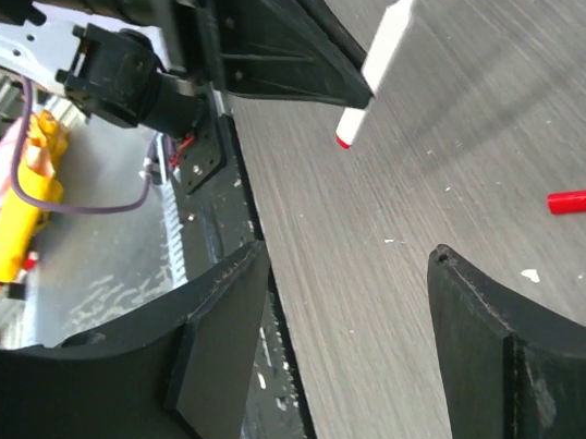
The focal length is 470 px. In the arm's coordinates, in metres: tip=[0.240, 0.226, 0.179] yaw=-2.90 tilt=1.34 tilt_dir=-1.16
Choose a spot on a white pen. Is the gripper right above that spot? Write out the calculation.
White pen: pixel (395, 20)
Spot straight below the gripper: (515, 320)
Offset right in the picture ≈ 0.005 m (measured in the arm's xy plane; from this camera angle, the point appears left of the landing spot)
Offset up in the picture ≈ 0.118 m
Picture right, in the arm's axes = (cos(yaw), sin(yaw)) = (cos(-2.90), sin(-2.90)) = (-0.971, -0.239)
Picture up, in the arm's axes = (-sin(yaw), cos(yaw)) = (0.239, -0.971)
Move = offset right * picture right + offset up * picture up = 0.005 * (-0.971, -0.239) + 0.118 * (0.239, -0.971) = (0.023, -0.116) m
Target = tip + move = (0.240, 0.226) + (0.023, -0.116) = (0.263, 0.110) m
Distance to move = sqrt(0.023^2 + (-0.116)^2) = 0.118 m
Lined up (within 0.02 m)? 0.118 >= 0.02, so no
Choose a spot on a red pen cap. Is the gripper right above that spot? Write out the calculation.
Red pen cap: pixel (582, 200)
Spot straight below the gripper: (515, 320)
Offset right in the picture ≈ 0.050 m
Offset up in the picture ≈ 0.060 m
Picture right, in the arm's axes = (cos(yaw), sin(yaw)) = (cos(-2.90), sin(-2.90)) = (-0.971, -0.239)
Picture up, in the arm's axes = (-sin(yaw), cos(yaw)) = (0.239, -0.971)
Move = offset right * picture right + offset up * picture up = 0.050 * (-0.971, -0.239) + 0.060 * (0.239, -0.971) = (-0.034, -0.070) m
Target = tip + move = (0.240, 0.226) + (-0.034, -0.070) = (0.206, 0.156) m
Distance to move = sqrt((-0.034)^2 + (-0.070)^2) = 0.078 m
Lined up (within 0.02 m)? 0.078 >= 0.02, so no
